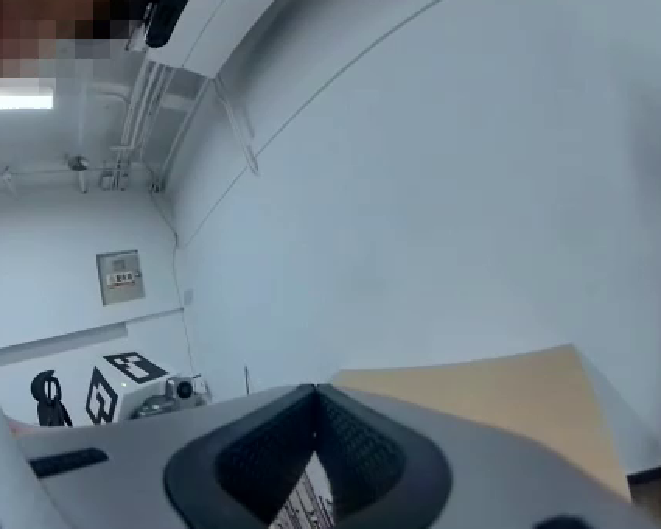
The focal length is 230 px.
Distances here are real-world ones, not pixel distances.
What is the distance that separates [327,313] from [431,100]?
40.90 inches

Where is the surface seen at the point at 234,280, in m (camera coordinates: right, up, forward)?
(-0.726, -0.121, 1.677)

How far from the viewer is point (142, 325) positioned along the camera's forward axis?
1.962m

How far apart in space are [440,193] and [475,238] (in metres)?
0.200

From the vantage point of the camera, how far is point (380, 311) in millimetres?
994

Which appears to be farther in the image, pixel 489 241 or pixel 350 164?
pixel 350 164

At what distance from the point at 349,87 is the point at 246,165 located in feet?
2.745

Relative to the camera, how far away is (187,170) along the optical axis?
2067 millimetres

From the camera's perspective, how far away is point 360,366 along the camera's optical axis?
3.531 feet

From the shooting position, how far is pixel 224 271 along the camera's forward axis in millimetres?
1749

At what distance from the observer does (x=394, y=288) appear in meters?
0.946

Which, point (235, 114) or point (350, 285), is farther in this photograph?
point (235, 114)

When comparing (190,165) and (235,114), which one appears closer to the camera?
(235,114)

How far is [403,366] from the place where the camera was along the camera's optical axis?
94.0cm

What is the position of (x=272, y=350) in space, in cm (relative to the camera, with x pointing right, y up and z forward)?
(-38.1, -57.8, 147.8)

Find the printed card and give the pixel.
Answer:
[305, 506]

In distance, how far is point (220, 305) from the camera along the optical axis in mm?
1864

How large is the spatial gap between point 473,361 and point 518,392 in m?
0.264
